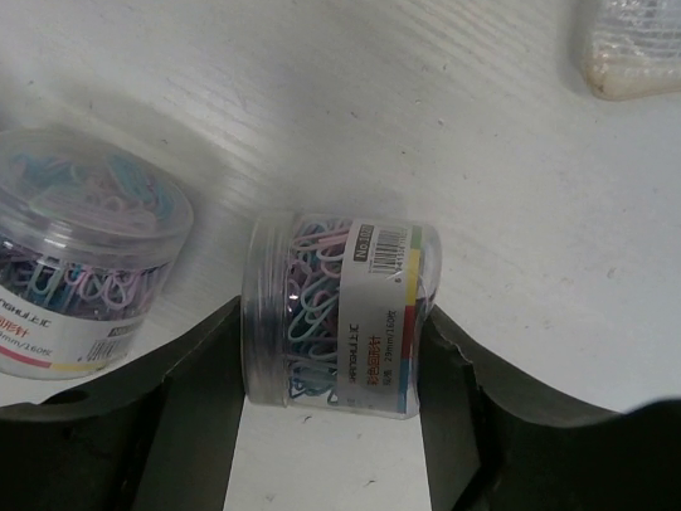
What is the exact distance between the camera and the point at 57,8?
15.2cm

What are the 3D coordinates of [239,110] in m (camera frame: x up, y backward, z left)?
(0.048, -0.165, 0.034)

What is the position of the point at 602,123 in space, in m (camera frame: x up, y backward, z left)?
(0.045, -0.166, -0.090)

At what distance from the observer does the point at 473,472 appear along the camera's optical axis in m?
0.068

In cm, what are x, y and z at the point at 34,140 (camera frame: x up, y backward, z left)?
(3.4, -14.6, 9.0)

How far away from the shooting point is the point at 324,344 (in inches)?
5.31

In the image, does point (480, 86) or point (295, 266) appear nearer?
point (295, 266)

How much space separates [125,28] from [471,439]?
0.508 feet

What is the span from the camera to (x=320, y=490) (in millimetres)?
245

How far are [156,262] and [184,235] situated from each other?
0.039 feet

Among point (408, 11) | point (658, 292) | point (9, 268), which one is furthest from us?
point (658, 292)

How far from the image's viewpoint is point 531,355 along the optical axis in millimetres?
209

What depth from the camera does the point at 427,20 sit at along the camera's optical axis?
15.3 centimetres

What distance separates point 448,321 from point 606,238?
100 millimetres

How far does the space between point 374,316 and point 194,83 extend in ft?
0.318

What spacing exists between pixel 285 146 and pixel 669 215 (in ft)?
0.476

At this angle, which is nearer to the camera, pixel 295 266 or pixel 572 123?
pixel 295 266

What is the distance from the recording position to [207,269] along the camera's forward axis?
191mm

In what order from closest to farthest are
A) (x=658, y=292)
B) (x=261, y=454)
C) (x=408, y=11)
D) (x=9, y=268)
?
(x=9, y=268) → (x=408, y=11) → (x=658, y=292) → (x=261, y=454)

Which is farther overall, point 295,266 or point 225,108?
point 225,108

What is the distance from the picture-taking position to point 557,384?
216mm

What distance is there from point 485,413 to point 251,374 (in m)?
0.083

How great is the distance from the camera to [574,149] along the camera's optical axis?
0.557 ft
